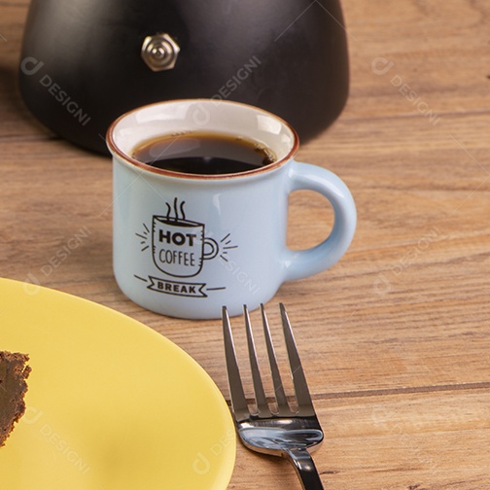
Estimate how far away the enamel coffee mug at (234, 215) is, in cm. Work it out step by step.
Edges: (111, 212), (357, 212)
Real size ~ 8.5 cm
Size in the image = 357 - 111 = 246 px
Focal length ~ 2600 px
Distance = focal length * real size / size in the image = 2600 * 8.5 / 246 = 89.8 cm
